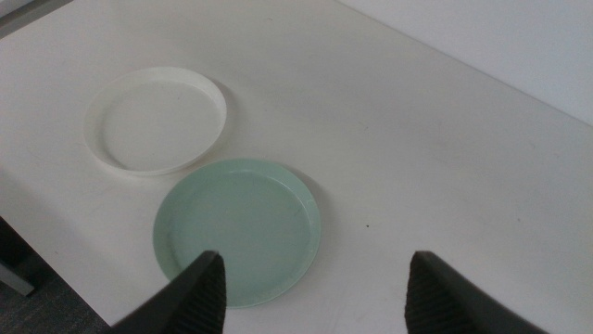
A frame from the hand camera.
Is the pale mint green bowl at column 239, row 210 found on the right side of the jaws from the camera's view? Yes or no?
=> No.
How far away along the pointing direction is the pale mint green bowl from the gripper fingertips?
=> It's 34.7 cm.
